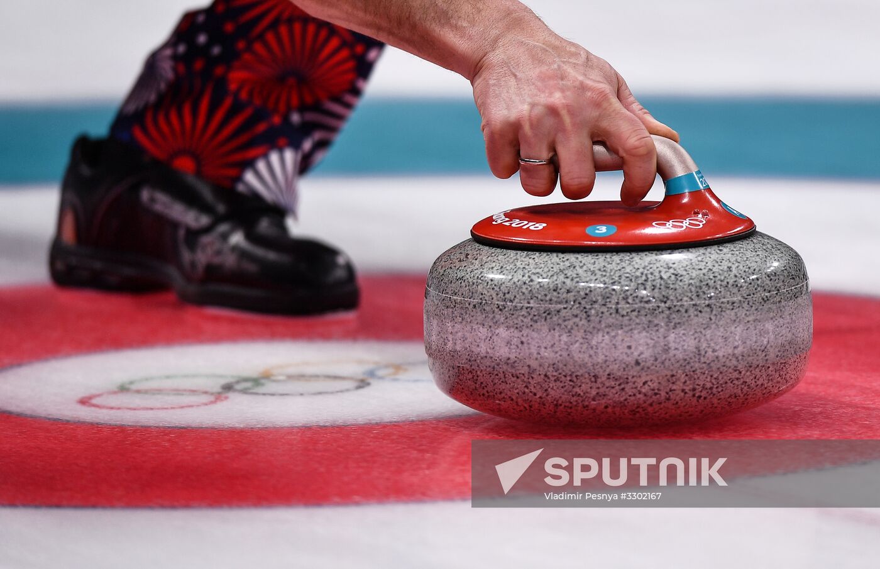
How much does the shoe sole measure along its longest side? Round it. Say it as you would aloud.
One foot

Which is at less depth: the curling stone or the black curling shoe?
The curling stone

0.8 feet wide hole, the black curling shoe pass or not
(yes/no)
Yes

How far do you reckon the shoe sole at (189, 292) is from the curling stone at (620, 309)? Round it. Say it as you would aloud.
Two feet

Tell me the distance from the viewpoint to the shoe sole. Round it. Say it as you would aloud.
Six feet

